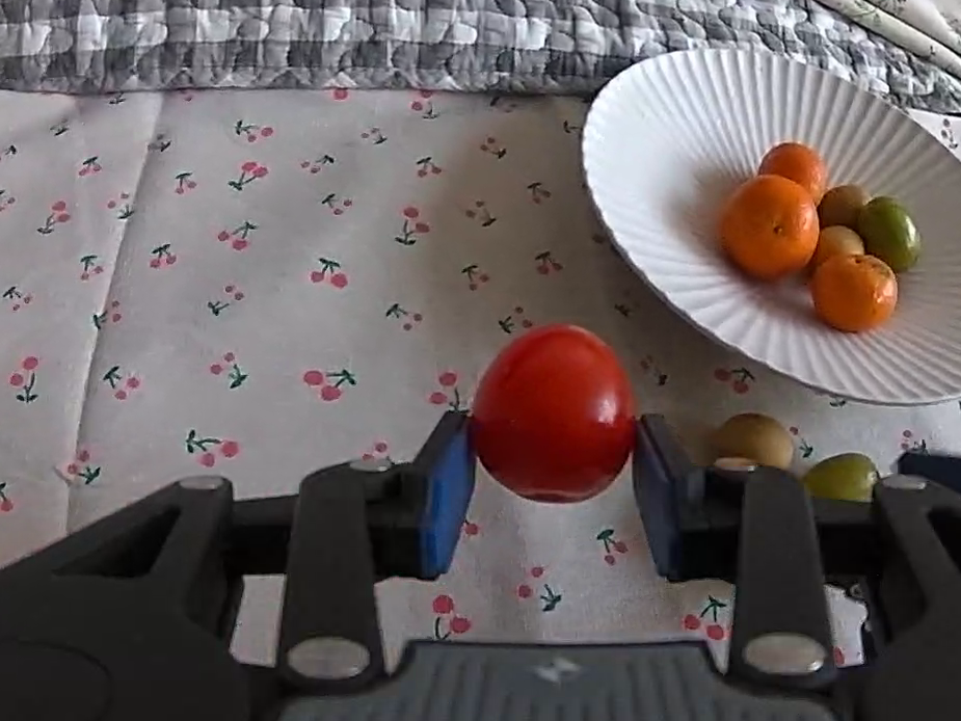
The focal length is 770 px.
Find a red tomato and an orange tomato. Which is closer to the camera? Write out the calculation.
Red tomato: at (551, 429), depth: about 14.0 cm
Orange tomato: at (770, 222), depth: about 30.8 cm
Depths: 14.0 < 30.8
Answer: red tomato
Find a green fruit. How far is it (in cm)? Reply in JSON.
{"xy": [885, 222], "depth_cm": 32.3}
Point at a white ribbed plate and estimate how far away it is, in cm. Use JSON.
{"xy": [683, 124], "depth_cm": 36.2}
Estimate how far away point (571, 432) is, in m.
0.140
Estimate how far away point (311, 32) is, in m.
0.344
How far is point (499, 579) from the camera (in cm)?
22.1
